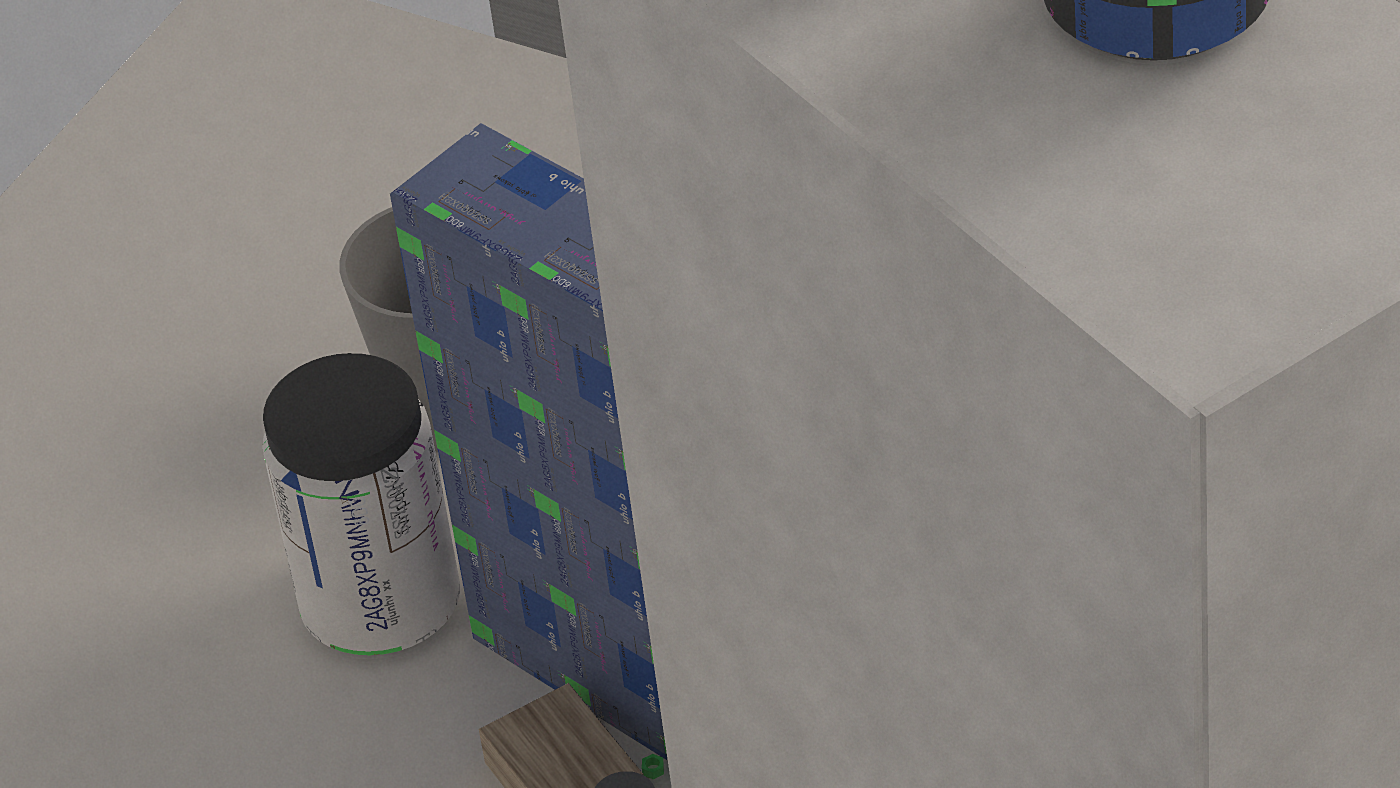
[request] Could you work out the distance between the jar near 360,504 and the nut near 653,761?
[reply] 0.17 metres.
[request] Is the spot at pixel 644,297 at a shallower depth than the nut near 653,761? Return a boolean.
[reply] True
[request] Using depth, how far is the spot at pixel 880,354 from the spot at pixel 1275,108?
[reply] 0.16 metres.
[request] Of the spot at pixel 880,354 and the spot at pixel 261,266, is the latter farther from the camera? Return a boolean.
[reply] True
[request] What distance separates the jar near 360,504 from the camera?
[reply] 1.91 metres.
[request] closer to camera: the spot at pixel 649,692 or the spot at pixel 1275,108?
[reply] The spot at pixel 1275,108.
[request] Under 3.5 metres from the camera, the spot at pixel 110,321? Return a boolean.
[reply] True
